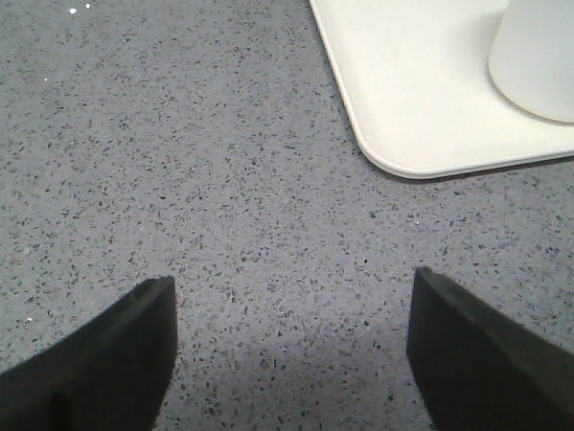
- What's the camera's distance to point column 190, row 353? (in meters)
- 0.217 m.
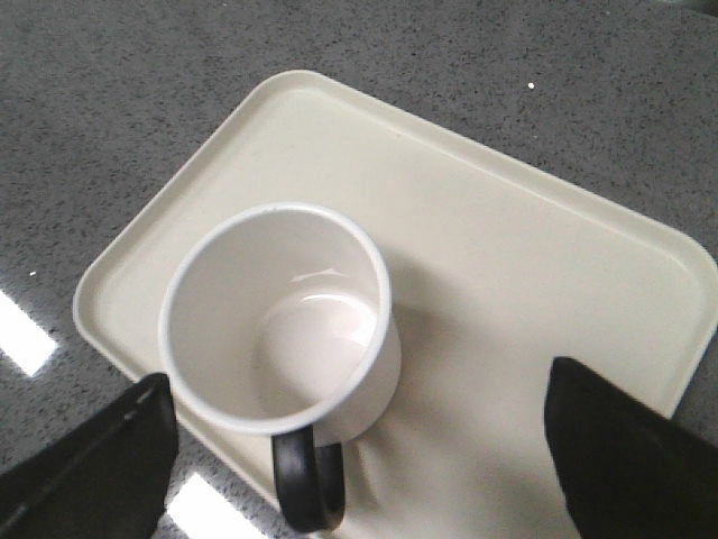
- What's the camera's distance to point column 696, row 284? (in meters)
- 0.276 m.
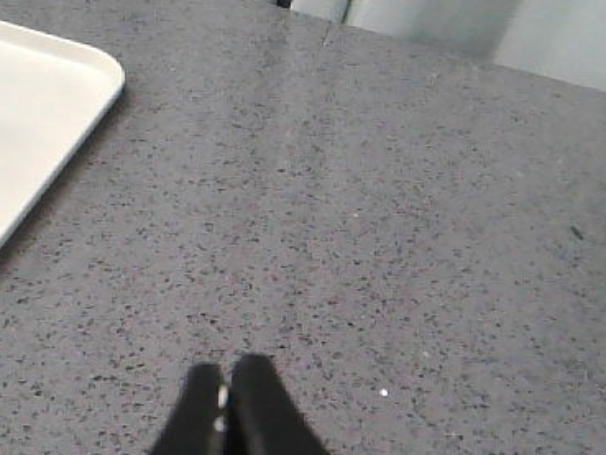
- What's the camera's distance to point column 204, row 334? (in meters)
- 0.335 m.
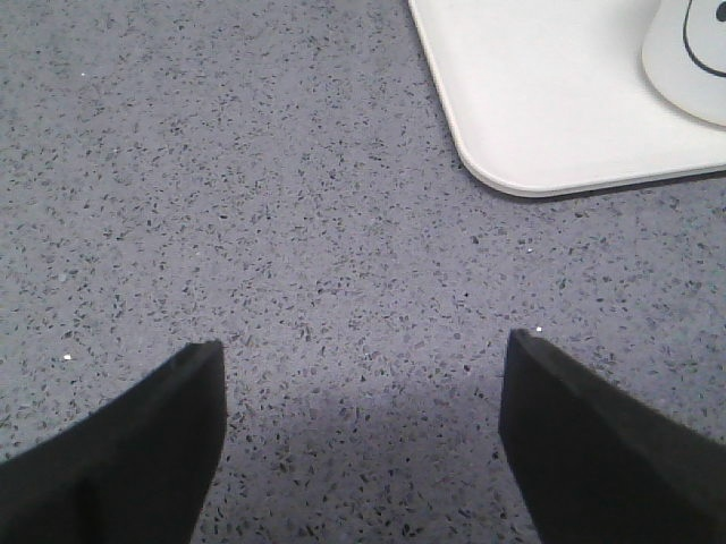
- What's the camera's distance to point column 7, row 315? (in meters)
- 0.233 m.
